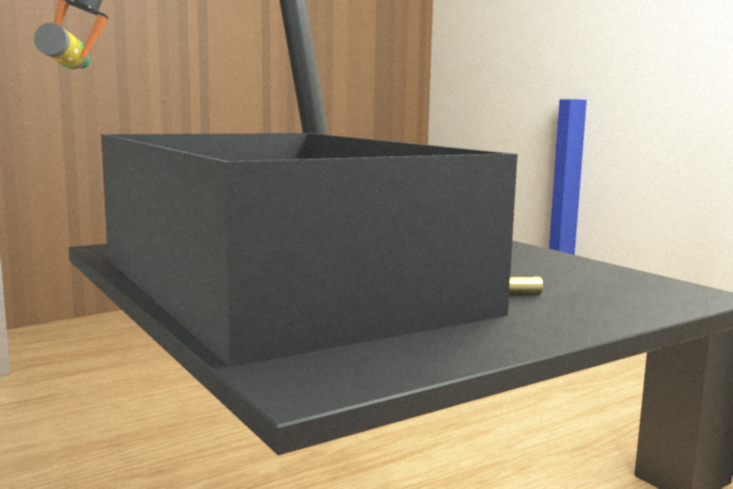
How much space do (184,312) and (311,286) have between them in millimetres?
192

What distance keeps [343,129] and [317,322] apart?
3.540 m

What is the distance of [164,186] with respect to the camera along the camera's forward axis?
0.915m

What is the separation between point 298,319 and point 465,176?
0.907 ft

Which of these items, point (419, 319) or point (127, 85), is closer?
point (419, 319)

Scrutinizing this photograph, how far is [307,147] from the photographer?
4.670ft

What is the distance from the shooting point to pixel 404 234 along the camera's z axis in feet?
2.801

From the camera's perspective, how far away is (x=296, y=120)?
13.250ft

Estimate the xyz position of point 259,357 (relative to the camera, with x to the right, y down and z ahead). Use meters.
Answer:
(-0.117, 0.124, 0.781)

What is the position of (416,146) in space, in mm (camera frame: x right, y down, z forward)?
(78, -153, 1106)

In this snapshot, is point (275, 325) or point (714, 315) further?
point (714, 315)

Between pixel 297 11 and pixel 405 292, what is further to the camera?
pixel 297 11

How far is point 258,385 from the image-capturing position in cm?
71.6

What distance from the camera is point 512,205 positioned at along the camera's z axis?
36.93 inches

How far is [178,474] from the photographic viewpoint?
2011mm

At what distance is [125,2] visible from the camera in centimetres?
332.9

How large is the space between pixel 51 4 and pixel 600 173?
2.788 metres
